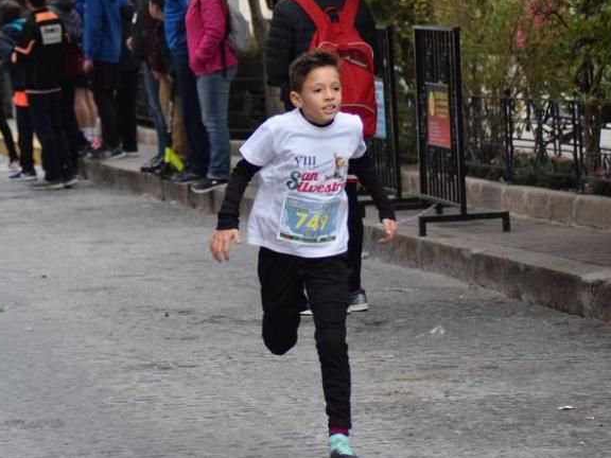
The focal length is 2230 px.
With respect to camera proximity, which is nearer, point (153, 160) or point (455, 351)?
point (455, 351)

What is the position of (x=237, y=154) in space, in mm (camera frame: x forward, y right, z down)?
(19642, -604, -660)

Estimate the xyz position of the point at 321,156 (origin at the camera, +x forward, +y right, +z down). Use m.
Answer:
(7.45, 0.06, -0.24)

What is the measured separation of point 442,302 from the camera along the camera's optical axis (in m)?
11.2

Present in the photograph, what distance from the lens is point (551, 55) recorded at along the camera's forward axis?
15.6 metres

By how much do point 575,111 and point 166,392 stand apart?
5.80 metres

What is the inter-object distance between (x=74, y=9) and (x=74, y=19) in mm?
519

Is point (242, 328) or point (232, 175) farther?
point (242, 328)

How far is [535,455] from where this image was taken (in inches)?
284

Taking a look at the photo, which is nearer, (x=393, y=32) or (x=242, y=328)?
(x=242, y=328)

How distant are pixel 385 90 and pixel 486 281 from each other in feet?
8.47

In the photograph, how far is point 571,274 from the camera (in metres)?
10.7

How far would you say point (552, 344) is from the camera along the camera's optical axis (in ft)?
32.1

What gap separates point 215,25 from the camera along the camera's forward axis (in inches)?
623

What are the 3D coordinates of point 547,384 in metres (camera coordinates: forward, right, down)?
(8.66, 0.94, 0.60)

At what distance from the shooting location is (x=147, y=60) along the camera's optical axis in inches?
700

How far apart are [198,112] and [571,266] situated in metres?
6.22

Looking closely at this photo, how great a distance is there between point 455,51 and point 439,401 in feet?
15.0

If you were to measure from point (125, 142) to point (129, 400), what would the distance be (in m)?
11.9

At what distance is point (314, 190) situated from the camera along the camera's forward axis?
7414mm

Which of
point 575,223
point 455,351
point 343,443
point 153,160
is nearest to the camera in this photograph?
point 343,443

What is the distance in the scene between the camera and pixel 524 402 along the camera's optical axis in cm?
825

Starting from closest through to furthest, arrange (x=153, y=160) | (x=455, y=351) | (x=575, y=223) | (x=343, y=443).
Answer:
(x=343, y=443)
(x=455, y=351)
(x=575, y=223)
(x=153, y=160)
